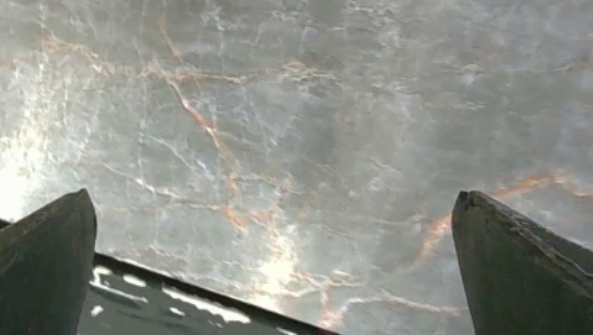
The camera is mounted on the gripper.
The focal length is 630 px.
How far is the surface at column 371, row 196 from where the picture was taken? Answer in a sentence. It's roughly 0.325 m from the lens.
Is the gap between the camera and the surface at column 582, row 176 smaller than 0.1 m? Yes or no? No
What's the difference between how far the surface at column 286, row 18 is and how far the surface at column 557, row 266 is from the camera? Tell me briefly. 0.208 m farther.
